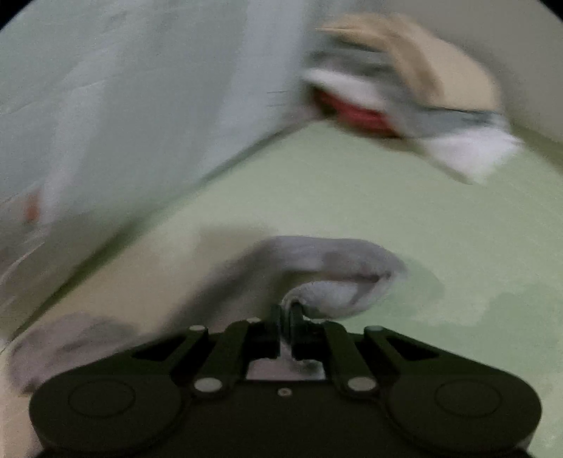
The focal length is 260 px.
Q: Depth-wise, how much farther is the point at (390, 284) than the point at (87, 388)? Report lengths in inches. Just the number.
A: 6
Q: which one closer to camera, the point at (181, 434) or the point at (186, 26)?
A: point at (181, 434)
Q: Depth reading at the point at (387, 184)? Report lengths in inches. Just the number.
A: 12
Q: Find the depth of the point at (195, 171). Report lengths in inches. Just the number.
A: 16
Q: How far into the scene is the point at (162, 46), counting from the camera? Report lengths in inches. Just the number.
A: 9
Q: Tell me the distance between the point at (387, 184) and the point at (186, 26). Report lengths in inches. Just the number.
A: 13
